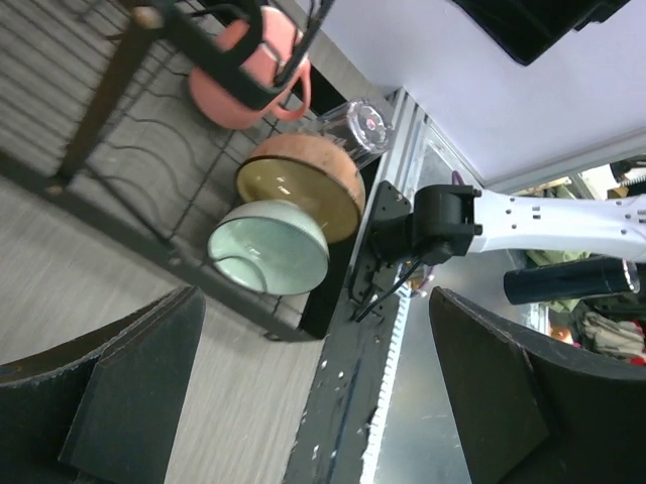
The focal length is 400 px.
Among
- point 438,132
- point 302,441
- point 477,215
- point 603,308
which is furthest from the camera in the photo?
point 603,308

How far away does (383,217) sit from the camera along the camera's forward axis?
0.58 metres

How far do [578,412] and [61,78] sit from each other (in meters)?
0.41

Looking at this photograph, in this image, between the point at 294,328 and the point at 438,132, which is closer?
the point at 294,328

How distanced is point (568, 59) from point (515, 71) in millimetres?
72

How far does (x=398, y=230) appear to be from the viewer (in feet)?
1.69

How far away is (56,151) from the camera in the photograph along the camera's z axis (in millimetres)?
313

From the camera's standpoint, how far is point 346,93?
59.7 centimetres

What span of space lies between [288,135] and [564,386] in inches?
12.94

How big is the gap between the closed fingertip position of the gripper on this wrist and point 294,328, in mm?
221

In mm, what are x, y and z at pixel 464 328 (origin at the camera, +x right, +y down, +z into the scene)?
(40, 24, 113)

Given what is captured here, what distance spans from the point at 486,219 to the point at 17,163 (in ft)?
1.41

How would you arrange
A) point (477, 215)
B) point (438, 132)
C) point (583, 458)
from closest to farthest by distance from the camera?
point (583, 458) < point (477, 215) < point (438, 132)

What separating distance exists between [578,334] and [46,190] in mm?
3780

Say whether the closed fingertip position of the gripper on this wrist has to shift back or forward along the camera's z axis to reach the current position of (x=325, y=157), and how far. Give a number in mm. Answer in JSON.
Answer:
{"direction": "forward", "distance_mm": 198}

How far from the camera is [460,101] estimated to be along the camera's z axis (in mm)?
690

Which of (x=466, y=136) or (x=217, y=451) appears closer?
(x=217, y=451)

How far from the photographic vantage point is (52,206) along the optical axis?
313mm

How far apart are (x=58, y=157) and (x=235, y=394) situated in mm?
259

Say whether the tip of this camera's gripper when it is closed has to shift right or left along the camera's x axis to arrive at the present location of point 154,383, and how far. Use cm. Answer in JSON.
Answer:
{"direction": "left", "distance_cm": 4.2}

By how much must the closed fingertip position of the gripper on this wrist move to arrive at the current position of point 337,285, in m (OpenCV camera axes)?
(0.018, 0.025, 0.266)

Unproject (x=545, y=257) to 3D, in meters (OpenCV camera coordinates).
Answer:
(0.471, 0.028, 0.836)

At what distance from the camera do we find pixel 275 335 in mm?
390

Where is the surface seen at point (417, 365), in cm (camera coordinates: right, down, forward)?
(13.4, 17.3, 56.5)

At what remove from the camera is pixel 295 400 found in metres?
0.42

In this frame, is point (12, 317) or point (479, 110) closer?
point (12, 317)

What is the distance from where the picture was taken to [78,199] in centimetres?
27.9
